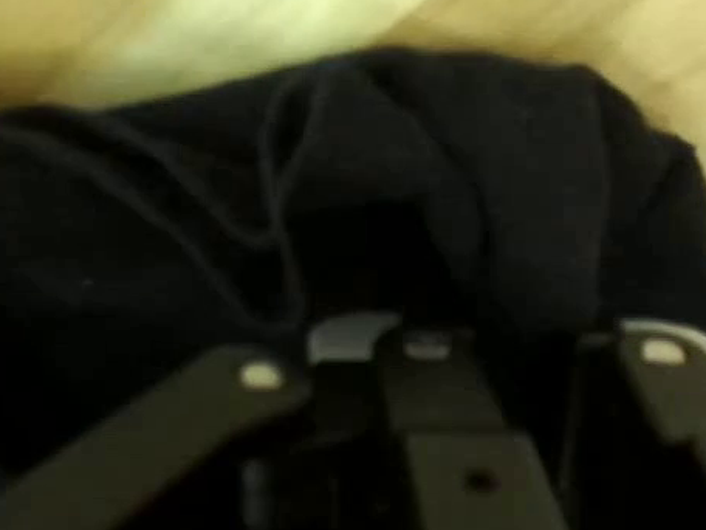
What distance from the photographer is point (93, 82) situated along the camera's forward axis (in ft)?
0.555

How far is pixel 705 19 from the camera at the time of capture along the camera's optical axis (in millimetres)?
155

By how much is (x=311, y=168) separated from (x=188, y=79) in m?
0.035

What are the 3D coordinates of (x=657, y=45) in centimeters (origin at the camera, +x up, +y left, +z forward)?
(3.0, -4.2, 15.8)

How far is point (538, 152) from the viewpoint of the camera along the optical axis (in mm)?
149

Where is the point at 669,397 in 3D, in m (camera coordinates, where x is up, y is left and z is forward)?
(-0.014, -0.033, 0.122)

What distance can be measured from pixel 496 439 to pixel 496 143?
54 millimetres

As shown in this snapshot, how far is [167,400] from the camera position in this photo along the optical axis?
0.114 metres

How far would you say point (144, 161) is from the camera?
16.1 centimetres

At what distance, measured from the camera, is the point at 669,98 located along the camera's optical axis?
6.44 inches

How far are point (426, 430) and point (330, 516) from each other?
2.4 cm

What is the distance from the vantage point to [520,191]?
0.147 metres

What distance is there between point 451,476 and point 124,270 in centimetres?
8.0

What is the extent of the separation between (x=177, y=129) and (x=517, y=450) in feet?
0.256

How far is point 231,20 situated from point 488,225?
4.9cm

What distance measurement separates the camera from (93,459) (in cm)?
10.4

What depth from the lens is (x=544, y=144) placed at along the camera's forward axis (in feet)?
0.491

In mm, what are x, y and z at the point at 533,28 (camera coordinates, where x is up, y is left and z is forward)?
(33, -25, 159)
